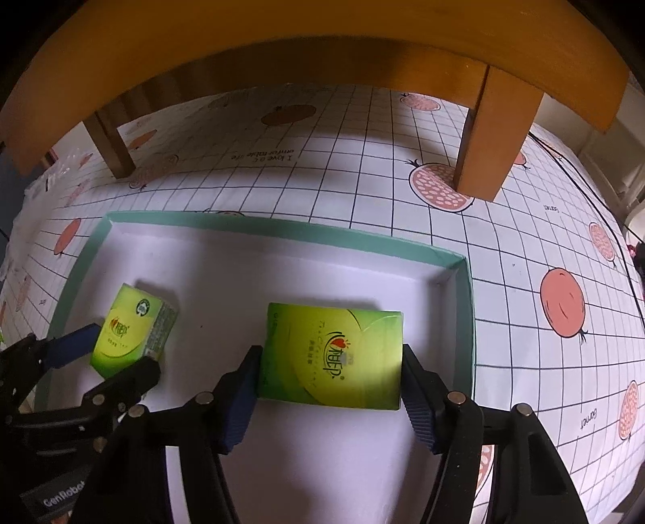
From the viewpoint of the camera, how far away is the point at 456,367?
4.33 inches

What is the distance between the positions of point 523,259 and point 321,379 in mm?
174

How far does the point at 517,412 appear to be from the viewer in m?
0.061

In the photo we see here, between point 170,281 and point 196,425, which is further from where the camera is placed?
point 170,281

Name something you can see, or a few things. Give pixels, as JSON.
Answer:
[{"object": "white gridded cloth", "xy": [363, 194]}, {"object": "wooden shelf", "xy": [282, 44]}]

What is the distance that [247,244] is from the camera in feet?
0.515

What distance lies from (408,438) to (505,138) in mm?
200

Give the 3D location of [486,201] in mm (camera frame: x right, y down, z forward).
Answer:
(145, -71, 178)

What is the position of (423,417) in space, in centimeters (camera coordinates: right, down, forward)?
(3.6, 4.9, 7.5)

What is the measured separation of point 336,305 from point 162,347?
11.2 centimetres

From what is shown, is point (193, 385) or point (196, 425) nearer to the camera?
point (196, 425)

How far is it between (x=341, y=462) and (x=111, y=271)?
0.230 m

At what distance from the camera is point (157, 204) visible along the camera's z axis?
20.5cm

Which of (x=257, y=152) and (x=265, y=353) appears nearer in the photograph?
(x=265, y=353)

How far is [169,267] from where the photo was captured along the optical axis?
0.158 meters

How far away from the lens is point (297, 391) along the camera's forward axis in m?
0.098

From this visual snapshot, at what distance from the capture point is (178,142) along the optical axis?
0.281m

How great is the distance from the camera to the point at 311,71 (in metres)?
0.114
